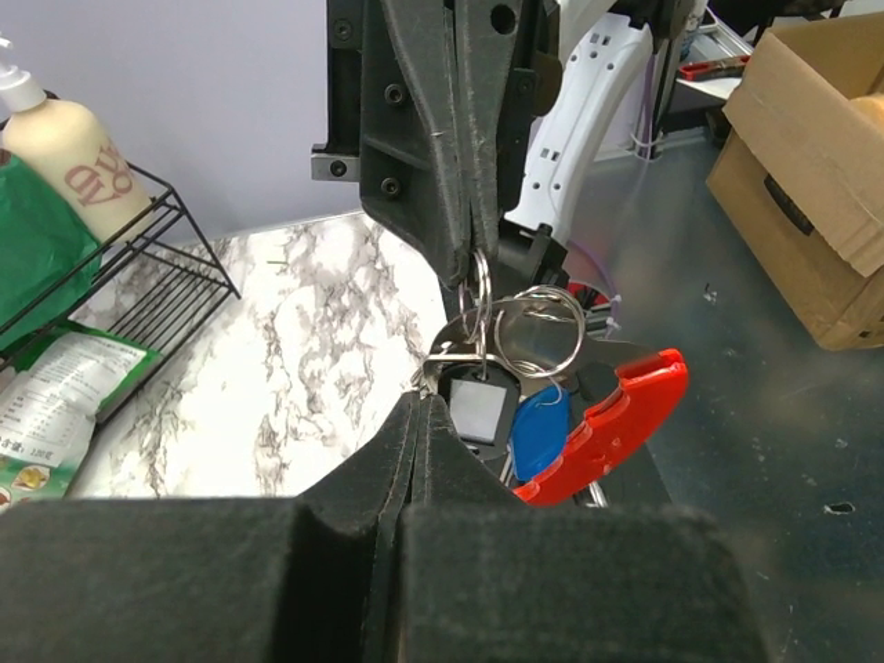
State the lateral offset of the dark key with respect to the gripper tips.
Right 2.0 cm
